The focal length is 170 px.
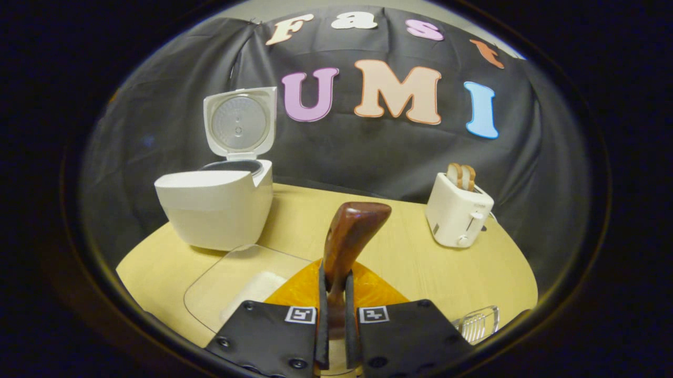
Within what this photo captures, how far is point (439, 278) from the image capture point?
0.265m

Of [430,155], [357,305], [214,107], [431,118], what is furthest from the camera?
[430,155]

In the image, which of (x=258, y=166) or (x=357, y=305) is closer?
(x=357, y=305)

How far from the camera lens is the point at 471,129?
1.650 ft

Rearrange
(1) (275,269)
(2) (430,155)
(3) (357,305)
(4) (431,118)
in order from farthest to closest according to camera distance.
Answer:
(2) (430,155) > (4) (431,118) > (1) (275,269) > (3) (357,305)

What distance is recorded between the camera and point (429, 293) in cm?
23.3

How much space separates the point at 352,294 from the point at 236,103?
513mm

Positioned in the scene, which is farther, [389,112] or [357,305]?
[389,112]

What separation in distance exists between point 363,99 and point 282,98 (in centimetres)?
38.1

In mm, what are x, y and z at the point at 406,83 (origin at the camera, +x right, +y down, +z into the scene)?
(276, -501, 504)

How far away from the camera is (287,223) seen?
1.408 ft

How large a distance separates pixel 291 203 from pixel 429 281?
18.41 inches

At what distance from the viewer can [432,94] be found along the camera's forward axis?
0.494m

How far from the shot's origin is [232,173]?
0.759 ft

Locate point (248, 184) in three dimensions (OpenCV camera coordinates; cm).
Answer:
(-14.4, -1.6, 24.5)

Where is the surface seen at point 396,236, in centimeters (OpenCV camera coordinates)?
(15.4, 12.9, 41.0)

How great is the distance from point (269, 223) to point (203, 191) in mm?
246

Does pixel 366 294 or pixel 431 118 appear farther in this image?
pixel 431 118

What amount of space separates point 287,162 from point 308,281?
0.765 meters

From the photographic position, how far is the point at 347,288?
3.56 inches

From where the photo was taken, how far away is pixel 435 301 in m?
0.212

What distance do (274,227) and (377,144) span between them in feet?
1.724

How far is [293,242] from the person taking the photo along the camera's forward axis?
0.364m
